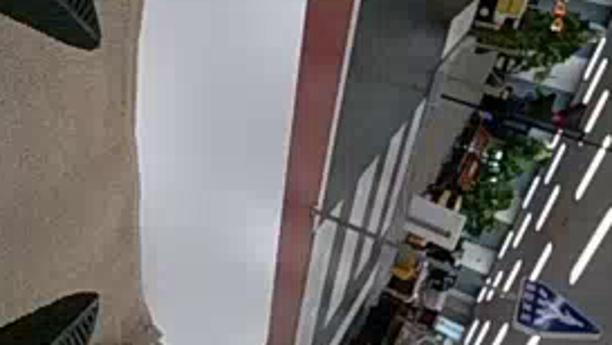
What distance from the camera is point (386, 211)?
701.1 cm

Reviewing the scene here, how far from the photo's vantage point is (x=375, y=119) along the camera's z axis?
4.662 m

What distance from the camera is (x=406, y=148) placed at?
6724 mm

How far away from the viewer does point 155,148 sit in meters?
0.410

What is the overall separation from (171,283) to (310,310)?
15.192ft

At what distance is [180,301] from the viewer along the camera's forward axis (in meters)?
0.548

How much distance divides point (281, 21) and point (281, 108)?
113 mm

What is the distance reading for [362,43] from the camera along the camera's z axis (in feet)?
11.523

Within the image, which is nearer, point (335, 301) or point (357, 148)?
point (357, 148)

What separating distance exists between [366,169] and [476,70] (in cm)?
534.1

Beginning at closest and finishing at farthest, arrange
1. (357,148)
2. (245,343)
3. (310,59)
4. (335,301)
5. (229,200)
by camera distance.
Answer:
(229,200), (245,343), (310,59), (357,148), (335,301)

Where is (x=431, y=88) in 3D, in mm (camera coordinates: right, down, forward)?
(1741, -1170, 6794)

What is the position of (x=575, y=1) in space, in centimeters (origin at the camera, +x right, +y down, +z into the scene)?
(749.3, -478.6, 1362.8)

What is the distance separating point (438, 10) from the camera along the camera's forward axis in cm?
555.2

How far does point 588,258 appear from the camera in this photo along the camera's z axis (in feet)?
22.020

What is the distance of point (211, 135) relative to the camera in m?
0.483

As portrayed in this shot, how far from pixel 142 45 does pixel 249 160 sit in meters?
0.237

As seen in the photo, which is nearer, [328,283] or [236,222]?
[236,222]

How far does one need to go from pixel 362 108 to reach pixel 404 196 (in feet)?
13.027

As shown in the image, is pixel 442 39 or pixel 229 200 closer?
pixel 229 200

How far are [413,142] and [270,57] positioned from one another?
6.677 metres

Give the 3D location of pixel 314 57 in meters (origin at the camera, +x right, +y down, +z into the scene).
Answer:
(0.051, -0.665, 2.800)

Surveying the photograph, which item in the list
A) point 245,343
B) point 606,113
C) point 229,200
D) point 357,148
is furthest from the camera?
point 606,113
